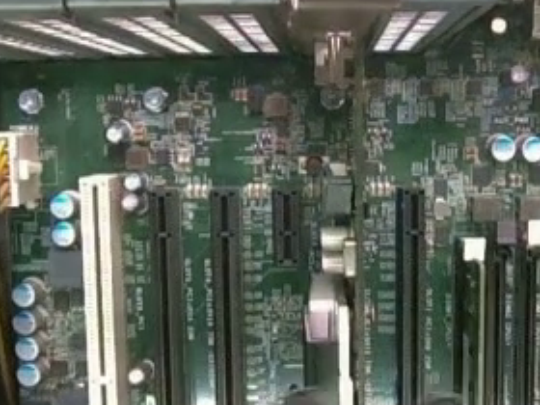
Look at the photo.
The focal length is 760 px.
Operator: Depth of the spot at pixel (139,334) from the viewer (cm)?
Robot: Around 26.2cm.
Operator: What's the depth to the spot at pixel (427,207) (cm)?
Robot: Around 25.0cm.
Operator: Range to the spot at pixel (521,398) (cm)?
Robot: Its depth is about 25.2cm.
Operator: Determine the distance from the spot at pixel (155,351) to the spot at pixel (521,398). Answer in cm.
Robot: Looks like 12.5cm.
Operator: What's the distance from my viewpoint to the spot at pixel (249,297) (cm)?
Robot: Estimated at 25.8cm.
